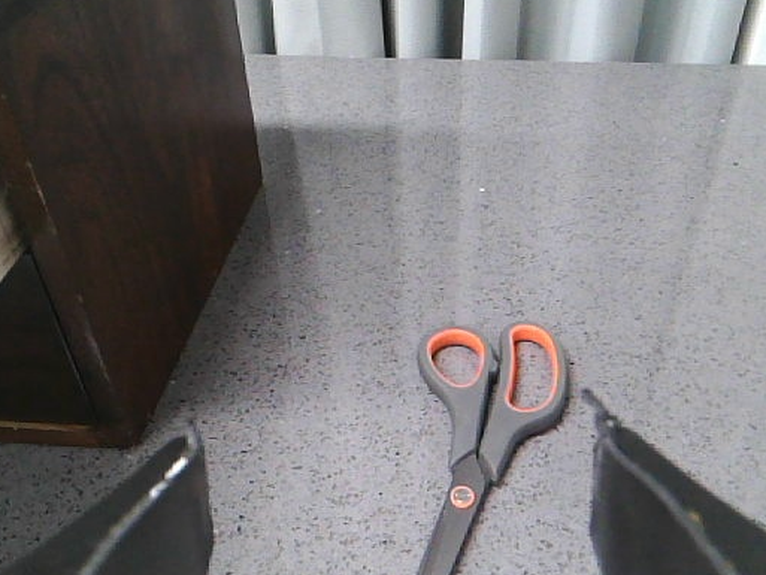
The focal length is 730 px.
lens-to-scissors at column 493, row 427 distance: 13.5 inches
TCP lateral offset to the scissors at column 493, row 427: right by 1.8 inches
